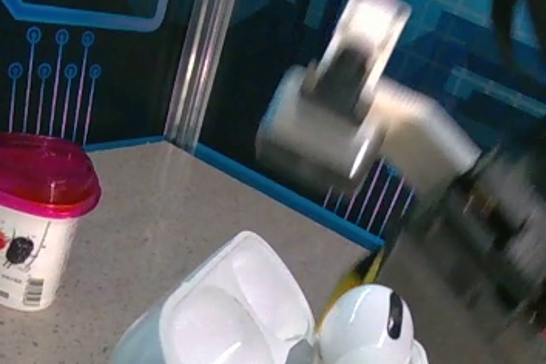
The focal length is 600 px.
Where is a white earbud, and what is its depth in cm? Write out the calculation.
Location: (367, 330)
Edges: (318, 340), (412, 340)
Size in the image = 412 − 318 = 94 px
Physical size ≈ 1.4 cm
Distance from the camera = focal length × physical size ÷ size in the image = 600 × 1.4 ÷ 94 = 8.9 cm
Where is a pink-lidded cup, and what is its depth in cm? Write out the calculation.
Location: (28, 185)
Edges: (14, 134), (49, 305)
Size in the image = √((49 − 14)² + (305 − 134)²) = 175 px
Physical size ≈ 12.7 cm
Distance from the camera = focal length × physical size ÷ size in the image = 600 × 12.7 ÷ 175 = 43.5 cm
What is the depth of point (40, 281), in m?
0.436
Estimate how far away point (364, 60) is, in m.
0.195
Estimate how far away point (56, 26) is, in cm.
65.7
